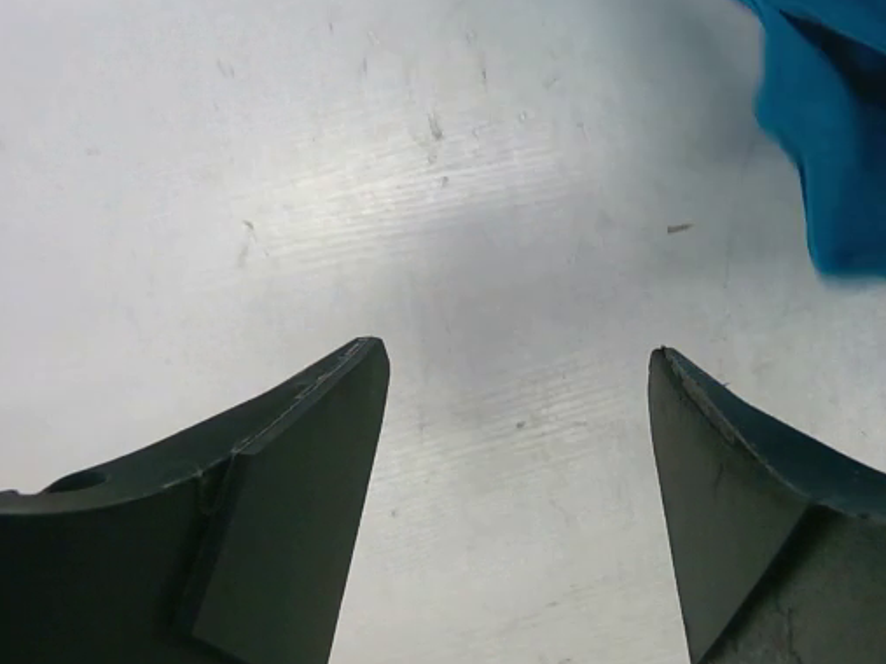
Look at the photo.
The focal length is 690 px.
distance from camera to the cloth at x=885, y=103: 0.324 metres
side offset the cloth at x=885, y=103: Right 0.167 metres
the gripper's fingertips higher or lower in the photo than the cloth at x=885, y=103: Lower
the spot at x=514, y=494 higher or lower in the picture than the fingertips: Lower
